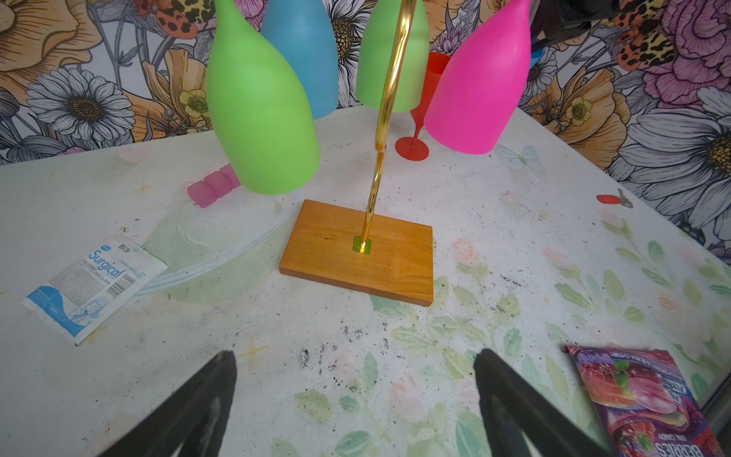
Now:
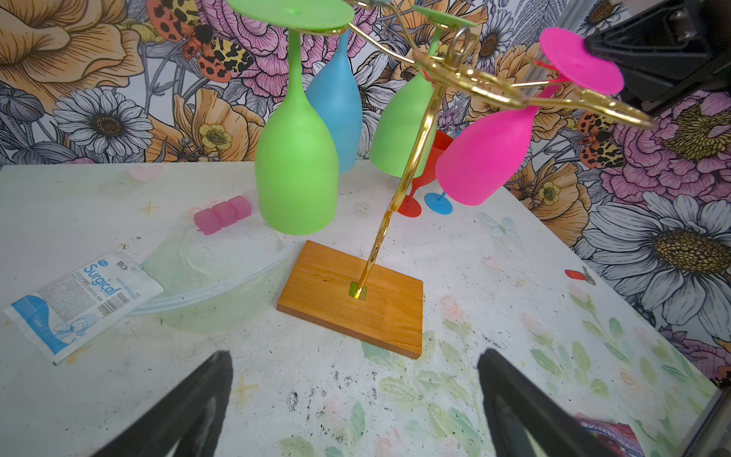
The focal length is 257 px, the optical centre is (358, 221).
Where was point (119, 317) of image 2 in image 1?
[128, 296]
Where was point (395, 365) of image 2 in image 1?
[406, 314]
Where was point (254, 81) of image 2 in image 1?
hidden
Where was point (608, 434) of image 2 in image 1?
[642, 362]
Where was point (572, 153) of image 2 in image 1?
[608, 56]
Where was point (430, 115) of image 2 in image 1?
[406, 15]
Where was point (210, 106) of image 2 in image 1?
[183, 69]
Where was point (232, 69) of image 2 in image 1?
[196, 20]
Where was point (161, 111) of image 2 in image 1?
[134, 84]
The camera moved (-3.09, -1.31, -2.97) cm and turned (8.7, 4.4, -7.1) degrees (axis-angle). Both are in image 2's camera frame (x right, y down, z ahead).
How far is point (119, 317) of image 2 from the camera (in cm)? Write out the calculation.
Match in image 1: (128, 296)
Lens distortion: small
With the camera's turn undone = (128, 296) rotated by (-8.7, -4.4, 7.1) degrees = (65, 314)
Shift in x = 65 - 119 = -54 px
Pixels from centre = 65 - 358 = -293 px
Depth = (focal length * move right - pixels from centre * move ahead) / shift = (257 * (-3.09) - (-293) * (-2.97)) / (-54) = (-794.13 - 870.21) / (-54) = -1664.34 / (-54) = 30.8 cm
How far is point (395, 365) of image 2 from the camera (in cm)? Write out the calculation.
Match in image 1: (406, 314)
Lens distortion: small, but non-square pixels can throw off triangulation
Depth: about 36.0 cm
